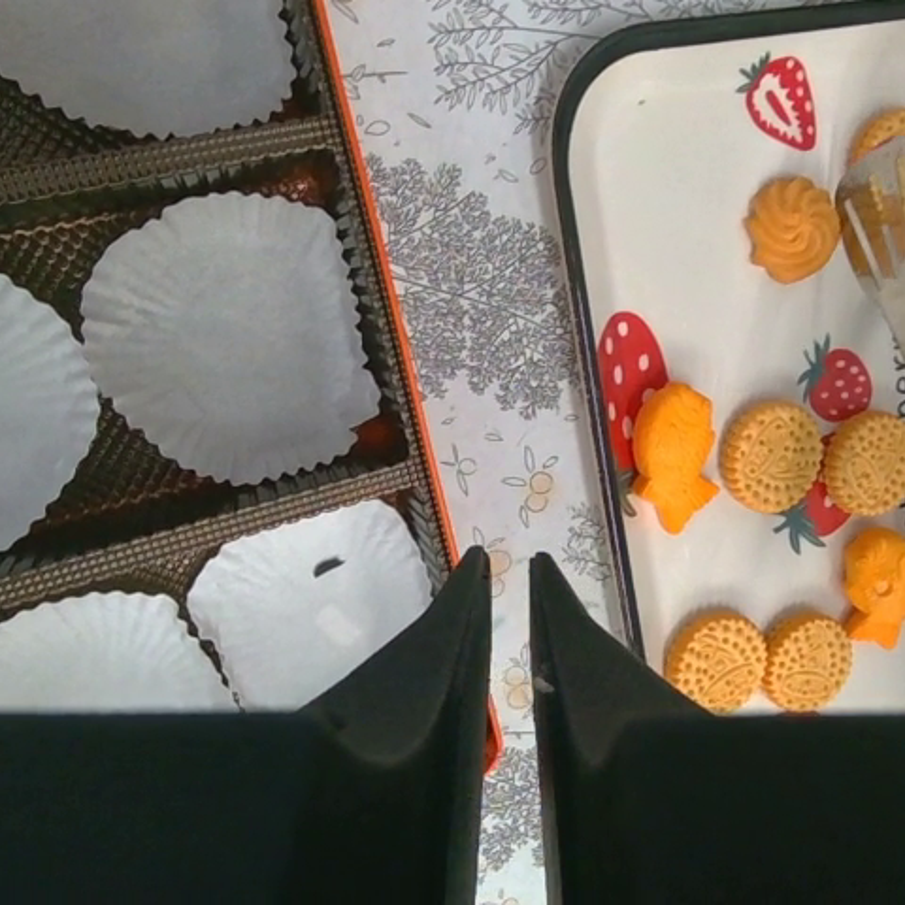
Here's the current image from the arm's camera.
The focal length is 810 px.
<question>If you crop this photo from the bottom edge upward, is the orange swirl cookie at (x=794, y=225) the last of the two to be cut away, compared with the round golden cookie at (x=772, y=434)?</question>
<answer>yes</answer>
<question>Ignoring the half of the frame that the orange swirl cookie at (x=794, y=225) is in, which half remains to look at, left or right?</question>
<answer>left</answer>
